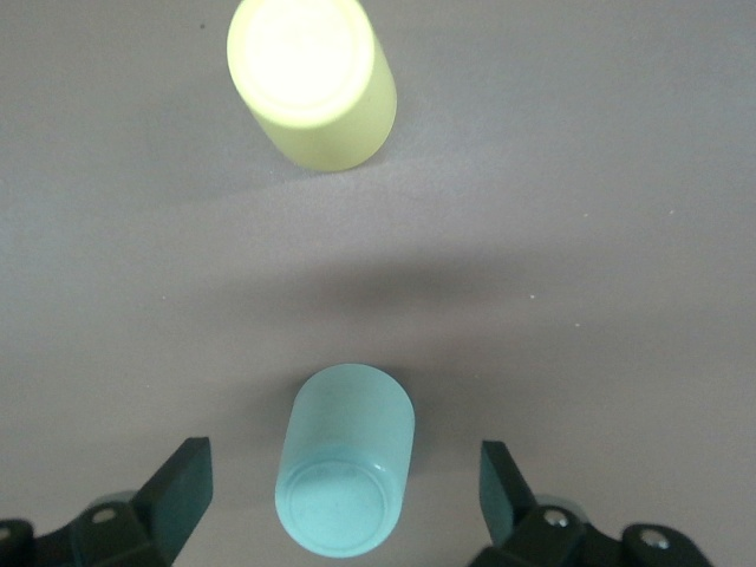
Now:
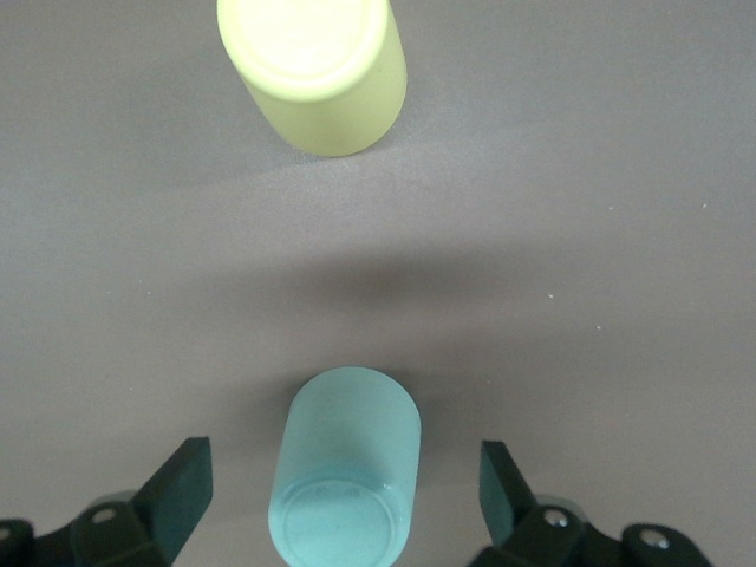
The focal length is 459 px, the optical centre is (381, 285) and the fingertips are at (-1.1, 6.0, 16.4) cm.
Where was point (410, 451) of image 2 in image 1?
[404, 439]
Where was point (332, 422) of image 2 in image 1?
[332, 413]
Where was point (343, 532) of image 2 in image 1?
[341, 507]
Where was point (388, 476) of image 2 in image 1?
[382, 460]
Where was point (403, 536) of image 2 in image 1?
[396, 513]
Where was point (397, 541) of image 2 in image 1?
[390, 517]
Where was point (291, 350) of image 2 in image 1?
[294, 349]
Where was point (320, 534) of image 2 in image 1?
[321, 510]
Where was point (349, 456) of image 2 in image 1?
[347, 441]
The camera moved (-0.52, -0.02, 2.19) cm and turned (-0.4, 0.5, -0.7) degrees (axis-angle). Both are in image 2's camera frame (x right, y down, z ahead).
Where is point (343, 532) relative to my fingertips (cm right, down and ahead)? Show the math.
Same point in image 1: (341, 507)
Lens distortion: small
Without the rotation = (341, 507) rotated by (0.4, -0.5, 0.7) degrees = (334, 503)
Shift in y = 503 − 532 = -29 px
Pixels from centre = 503 − 285 = 218 px
Depth = (focal length × move down − pixels from centre × move ahead) ÷ shift = (459 × (-0.02) − 218 × 2.19) ÷ (-29) = (-9.18 − 477.42) ÷ (-29) = -486.6 ÷ (-29) = 16.8 cm
Right of the camera = (x − centre x) × depth ÷ focal length = (343 − 381) × 16.8 ÷ 459 = -1.4 cm
Down from the camera = (y − centre y) × depth ÷ focal length = (532 − 285) × 16.8 ÷ 459 = 9.0 cm
Offset = (right, down, depth) − fingertips = (-1.4, 9.0, 16.8) − (-1.1, 6.0, 16.4) = (-0.3, 3.0, 0.4) cm
Between the fingers? no
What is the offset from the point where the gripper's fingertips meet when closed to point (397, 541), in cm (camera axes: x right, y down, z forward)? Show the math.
Same point in image 1: (390, 517)
Lens distortion: small
Without the rotation = (390, 517) rotated by (0.4, -0.5, 0.7) degrees = (383, 513)
Shift in y = 513 − 541 = -28 px
Pixels from centre = 513 − 285 = 228 px
Depth = (focal length × move down − pixels from centre × move ahead) ÷ shift = (459 × (-0.02) − 228 × 2.19) ÷ (-28) = (-9.18 − 499.32) ÷ (-28) = -508.5 ÷ (-28) = 18.2 cm
Right of the camera = (x − centre x) × depth ÷ focal length = (397 − 381) × 18.2 ÷ 459 = 0.6 cm
Down from the camera = (y − centre y) × depth ÷ focal length = (541 − 285) × 18.2 ÷ 459 = 10.2 cm
Offset = (right, down, depth) − fingertips = (0.6, 10.2, 18.2) − (-1.1, 6.0, 16.4) = (1.7, 4.2, 1.8) cm
Between the fingers? no
